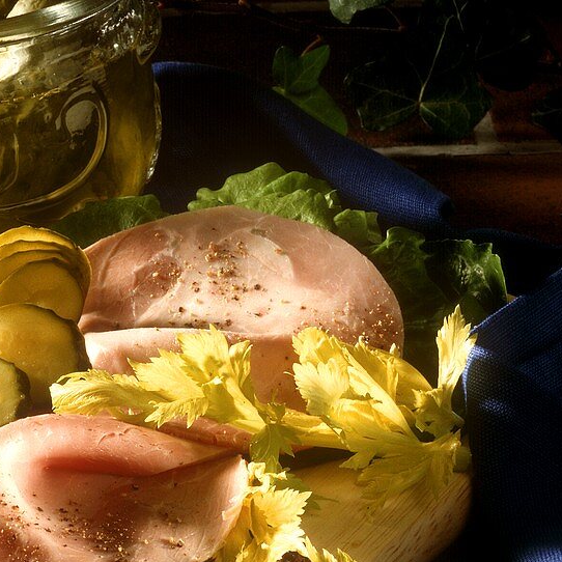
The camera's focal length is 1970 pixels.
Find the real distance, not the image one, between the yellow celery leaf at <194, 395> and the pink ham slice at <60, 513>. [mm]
49 millimeters

